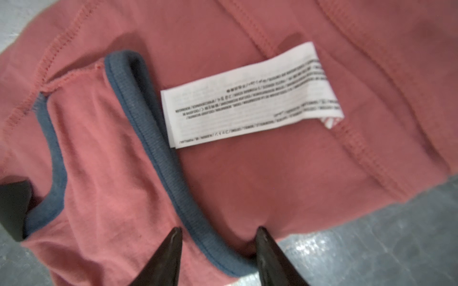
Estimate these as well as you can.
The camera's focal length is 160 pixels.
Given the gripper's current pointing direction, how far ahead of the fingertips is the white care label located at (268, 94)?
20 mm.
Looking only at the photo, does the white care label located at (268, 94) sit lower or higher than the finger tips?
Higher.
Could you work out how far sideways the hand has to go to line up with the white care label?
Right by 22 mm.
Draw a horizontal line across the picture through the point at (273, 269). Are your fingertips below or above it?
Above.
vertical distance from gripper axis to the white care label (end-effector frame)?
Up by 72 mm.
